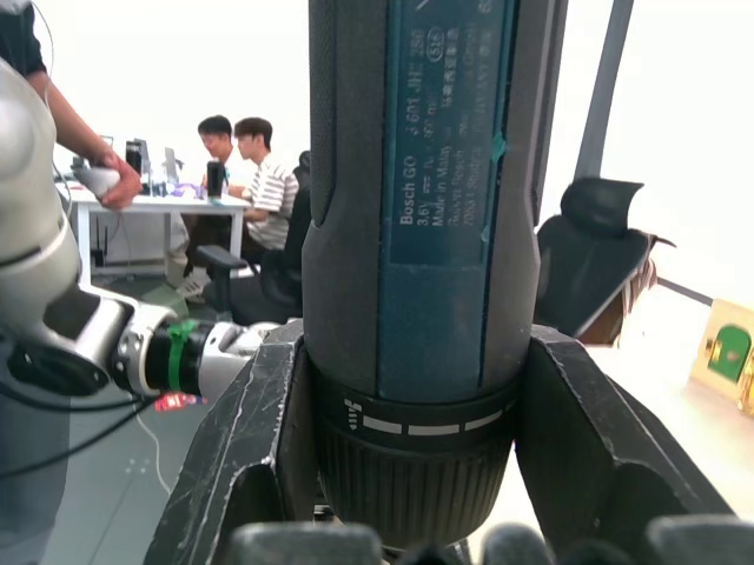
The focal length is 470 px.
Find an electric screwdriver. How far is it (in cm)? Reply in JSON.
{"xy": [430, 147], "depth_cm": 6.0}
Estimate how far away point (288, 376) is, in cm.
7.0
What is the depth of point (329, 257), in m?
0.068
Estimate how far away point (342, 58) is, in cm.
6.1
